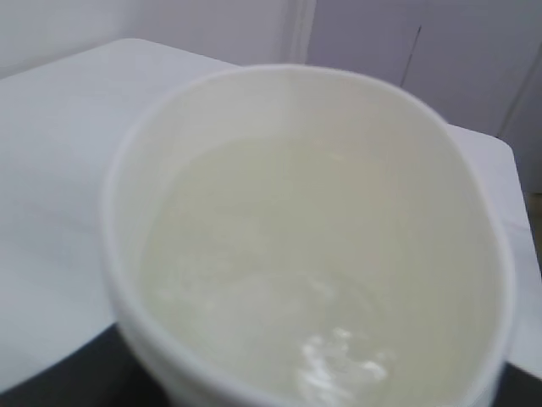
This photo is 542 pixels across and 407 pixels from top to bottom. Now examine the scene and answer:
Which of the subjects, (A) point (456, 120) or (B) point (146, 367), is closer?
(B) point (146, 367)

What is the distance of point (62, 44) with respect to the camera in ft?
1.842

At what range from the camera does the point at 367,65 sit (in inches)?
62.19

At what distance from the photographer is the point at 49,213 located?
31.4cm

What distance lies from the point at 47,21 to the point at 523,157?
1.760 metres

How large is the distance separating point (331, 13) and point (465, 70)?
52.9 centimetres

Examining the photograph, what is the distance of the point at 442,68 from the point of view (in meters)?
1.538

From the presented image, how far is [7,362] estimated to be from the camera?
21.8 cm

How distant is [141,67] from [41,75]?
12.2 centimetres

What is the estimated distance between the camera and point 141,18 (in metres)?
0.686

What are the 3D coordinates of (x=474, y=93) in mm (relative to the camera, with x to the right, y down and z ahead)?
(760, -358, 1568)

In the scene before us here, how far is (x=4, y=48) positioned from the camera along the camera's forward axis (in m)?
0.490

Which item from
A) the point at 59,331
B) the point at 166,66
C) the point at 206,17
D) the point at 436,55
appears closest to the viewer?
the point at 59,331

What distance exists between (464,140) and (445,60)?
1.155m

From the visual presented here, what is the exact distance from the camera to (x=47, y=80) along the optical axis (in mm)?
496

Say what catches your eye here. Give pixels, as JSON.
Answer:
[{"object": "water", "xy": [288, 289]}, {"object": "paper cup", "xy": [128, 255]}]

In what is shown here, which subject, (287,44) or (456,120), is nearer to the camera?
(287,44)

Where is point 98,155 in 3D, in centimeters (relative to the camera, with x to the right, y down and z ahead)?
(-15.8, -3.1, 38.4)
